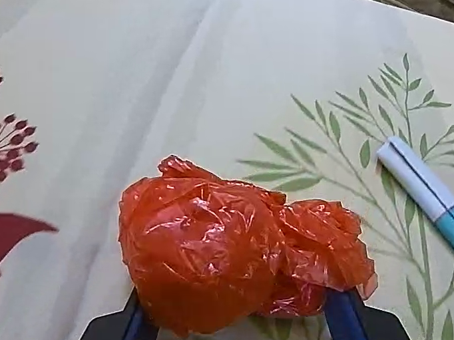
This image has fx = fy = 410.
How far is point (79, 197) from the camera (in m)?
0.15
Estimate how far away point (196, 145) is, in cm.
17.9
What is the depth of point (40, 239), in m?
0.14
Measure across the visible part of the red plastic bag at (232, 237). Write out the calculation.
True size ≈ 6.4 cm
Opposite edges: (123, 257), (354, 215)
Apparent size = sqrt((354 - 123)^2 + (257 - 215)^2) = 235 px
